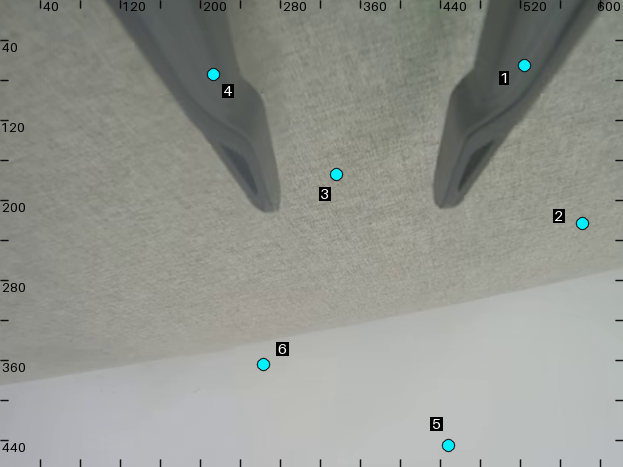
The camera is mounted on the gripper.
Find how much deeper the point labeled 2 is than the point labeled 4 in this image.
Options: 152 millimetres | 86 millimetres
152 millimetres
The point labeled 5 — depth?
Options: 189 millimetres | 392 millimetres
392 millimetres
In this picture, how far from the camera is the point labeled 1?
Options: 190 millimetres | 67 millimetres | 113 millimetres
67 millimetres
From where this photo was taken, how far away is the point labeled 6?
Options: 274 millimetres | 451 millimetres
451 millimetres
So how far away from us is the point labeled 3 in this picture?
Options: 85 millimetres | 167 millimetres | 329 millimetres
167 millimetres
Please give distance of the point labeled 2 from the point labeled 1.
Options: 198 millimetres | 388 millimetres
198 millimetres
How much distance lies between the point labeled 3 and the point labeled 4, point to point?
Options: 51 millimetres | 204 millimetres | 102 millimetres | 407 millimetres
102 millimetres
